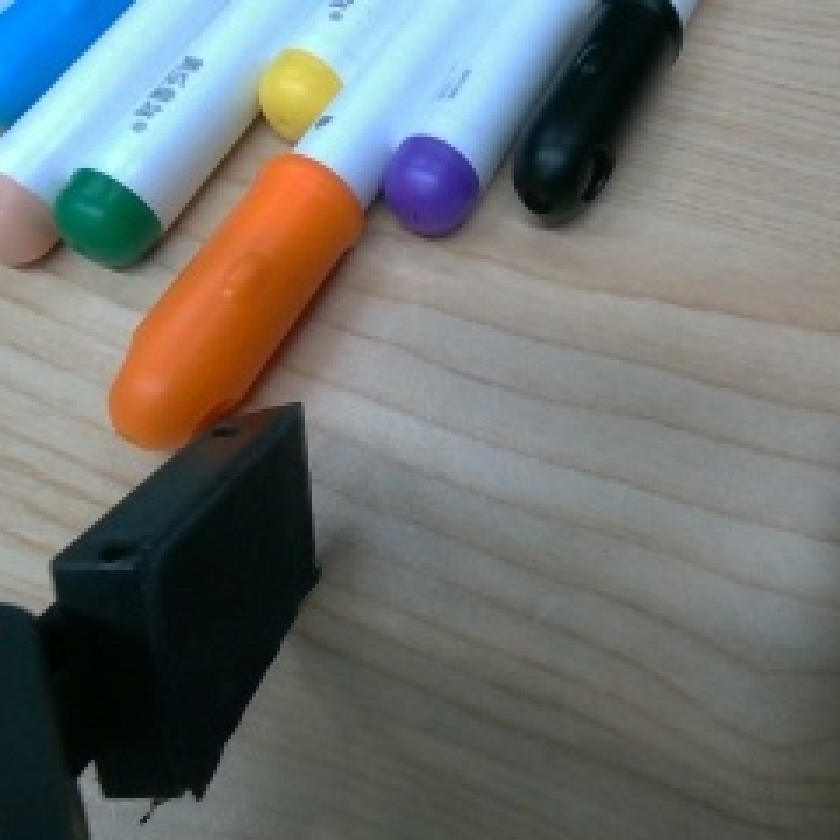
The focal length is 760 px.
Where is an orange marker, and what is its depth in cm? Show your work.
Pixel: (215, 327)
Edges: (255, 179), (346, 251)
Size in pixels = √((346 - 255)² + (251 - 179)²) = 116 px
Physical size ≈ 1.7 cm
Distance from the camera = focal length × physical size / size in pixels = 760 × 1.7 / 116 = 11.1 cm
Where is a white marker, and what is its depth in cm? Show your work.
Pixel: (463, 127)
Edges: (449, 83), (518, 125)
Size in pixels = √((518 - 449)² + (125 - 83)²) = 81 px
Physical size ≈ 1.3 cm
Distance from the camera = focal length × physical size / size in pixels = 760 × 1.3 / 81 = 12.2 cm
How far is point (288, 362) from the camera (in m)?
0.12
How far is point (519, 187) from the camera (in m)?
0.12
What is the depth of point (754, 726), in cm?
9.4
